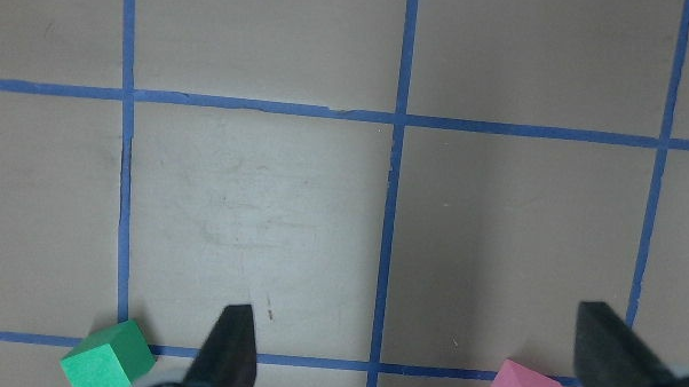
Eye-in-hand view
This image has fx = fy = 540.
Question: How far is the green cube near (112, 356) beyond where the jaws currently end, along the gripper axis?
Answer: About 257 millimeters along the axis.

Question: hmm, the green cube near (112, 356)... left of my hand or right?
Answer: The answer is left.

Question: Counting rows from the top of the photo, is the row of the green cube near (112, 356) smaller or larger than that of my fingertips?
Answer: The row number is larger for the green cube near (112, 356).

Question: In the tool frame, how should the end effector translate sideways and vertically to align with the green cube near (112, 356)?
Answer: Go 238 millimeters to the left and 162 millimeters down.

